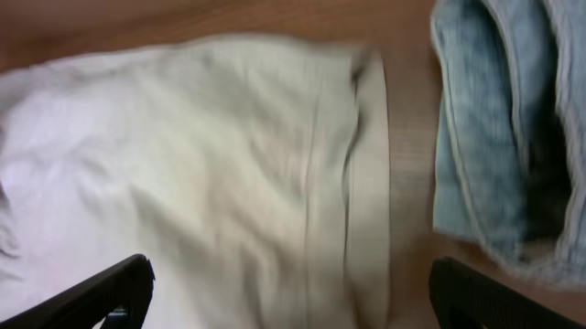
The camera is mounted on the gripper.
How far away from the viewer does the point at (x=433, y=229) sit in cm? Approximately 19.3 cm.
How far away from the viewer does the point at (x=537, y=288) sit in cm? That's 16.8 cm.
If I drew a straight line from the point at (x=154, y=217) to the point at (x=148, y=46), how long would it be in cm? approx 18.6 cm
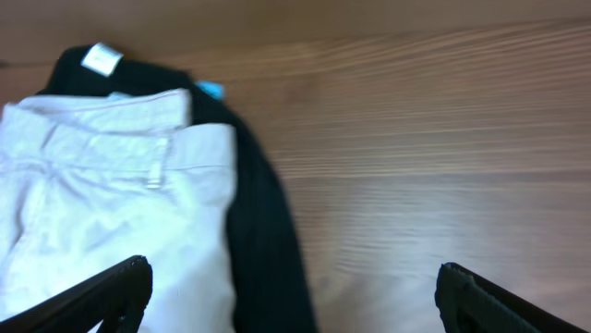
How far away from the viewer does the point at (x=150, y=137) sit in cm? Approximately 28.0 cm.
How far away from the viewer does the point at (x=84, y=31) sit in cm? That's 33.1 cm.
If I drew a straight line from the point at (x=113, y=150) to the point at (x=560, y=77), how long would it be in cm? approx 43.6 cm
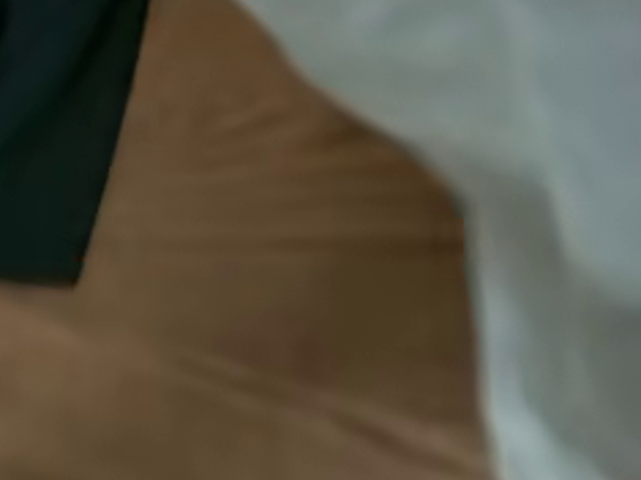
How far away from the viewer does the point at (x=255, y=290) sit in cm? Approximately 39.0 cm.
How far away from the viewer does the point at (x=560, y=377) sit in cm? That's 31.7 cm.
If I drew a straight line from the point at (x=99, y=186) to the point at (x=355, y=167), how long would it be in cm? approx 13.9 cm
